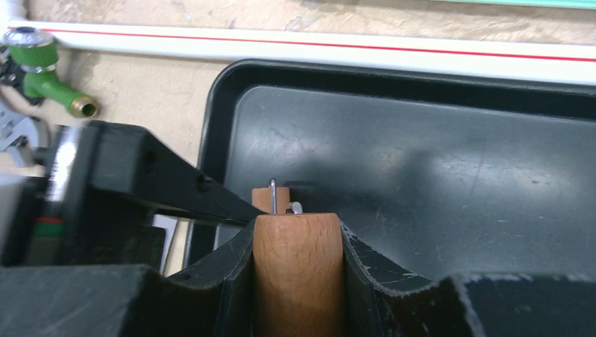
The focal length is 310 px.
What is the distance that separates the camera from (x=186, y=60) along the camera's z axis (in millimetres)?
296

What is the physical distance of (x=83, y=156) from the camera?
0.090 metres

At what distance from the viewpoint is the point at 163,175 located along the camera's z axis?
10.8 centimetres

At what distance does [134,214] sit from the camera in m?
0.118

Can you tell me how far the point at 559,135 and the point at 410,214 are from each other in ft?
0.360

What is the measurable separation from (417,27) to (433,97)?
0.056 metres

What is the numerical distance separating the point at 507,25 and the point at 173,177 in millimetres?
235

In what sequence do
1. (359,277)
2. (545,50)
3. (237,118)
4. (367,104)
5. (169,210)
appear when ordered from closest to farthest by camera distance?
(359,277) < (169,210) < (545,50) < (367,104) < (237,118)

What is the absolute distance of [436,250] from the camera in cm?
22.3

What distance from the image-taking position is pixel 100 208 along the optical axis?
0.316 ft

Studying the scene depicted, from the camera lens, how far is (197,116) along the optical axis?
0.294m

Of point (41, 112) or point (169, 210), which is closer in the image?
point (169, 210)

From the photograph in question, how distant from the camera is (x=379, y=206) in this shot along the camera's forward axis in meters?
0.237

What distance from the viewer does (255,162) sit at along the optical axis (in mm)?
271

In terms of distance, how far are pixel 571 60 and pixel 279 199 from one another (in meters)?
0.203

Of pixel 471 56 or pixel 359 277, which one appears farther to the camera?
pixel 471 56

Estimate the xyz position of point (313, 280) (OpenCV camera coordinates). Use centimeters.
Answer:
(0.3, 3.4, 9.7)

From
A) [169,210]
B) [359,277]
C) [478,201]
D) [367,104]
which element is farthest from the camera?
[367,104]

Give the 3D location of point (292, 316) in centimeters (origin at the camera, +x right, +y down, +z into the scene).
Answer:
(-0.4, 4.5, 9.5)

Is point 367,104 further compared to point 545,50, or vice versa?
point 367,104

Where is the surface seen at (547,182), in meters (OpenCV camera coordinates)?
(0.163, 0.006, 0.202)

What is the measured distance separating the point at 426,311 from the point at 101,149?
98mm

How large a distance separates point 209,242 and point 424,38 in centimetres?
24.9
